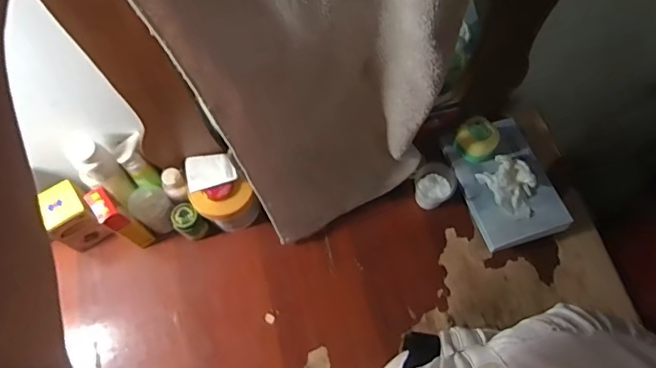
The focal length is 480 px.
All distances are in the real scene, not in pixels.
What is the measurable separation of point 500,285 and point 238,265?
412mm

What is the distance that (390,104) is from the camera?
0.60m

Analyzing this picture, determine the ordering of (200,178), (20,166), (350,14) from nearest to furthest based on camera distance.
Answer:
(20,166)
(350,14)
(200,178)

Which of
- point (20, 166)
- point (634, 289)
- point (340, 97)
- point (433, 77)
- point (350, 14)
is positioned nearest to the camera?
point (20, 166)

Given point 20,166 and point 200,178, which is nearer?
point 20,166

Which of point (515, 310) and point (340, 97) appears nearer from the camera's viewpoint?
point (340, 97)

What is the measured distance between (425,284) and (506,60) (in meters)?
0.37

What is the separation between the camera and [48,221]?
0.68 meters

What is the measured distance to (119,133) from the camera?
2.273ft

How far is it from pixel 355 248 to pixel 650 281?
0.76 metres

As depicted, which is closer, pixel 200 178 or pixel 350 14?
pixel 350 14

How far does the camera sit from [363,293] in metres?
0.74

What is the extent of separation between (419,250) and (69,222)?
51.5 cm

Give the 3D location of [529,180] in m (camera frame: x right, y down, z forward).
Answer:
(0.318, -0.005, 0.725)

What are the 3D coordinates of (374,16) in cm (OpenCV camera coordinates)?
(4.9, -17.5, 48.3)

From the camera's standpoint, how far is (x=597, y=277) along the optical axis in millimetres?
737

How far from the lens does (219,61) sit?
19.13 inches

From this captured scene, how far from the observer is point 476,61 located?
0.75 metres

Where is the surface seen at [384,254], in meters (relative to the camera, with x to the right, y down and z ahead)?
(0.093, 0.113, 0.763)

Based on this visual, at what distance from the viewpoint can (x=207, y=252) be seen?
0.78 m

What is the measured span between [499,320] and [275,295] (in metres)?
0.34

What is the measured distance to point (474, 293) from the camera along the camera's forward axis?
2.406 feet

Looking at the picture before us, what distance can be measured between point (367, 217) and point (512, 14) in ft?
1.26
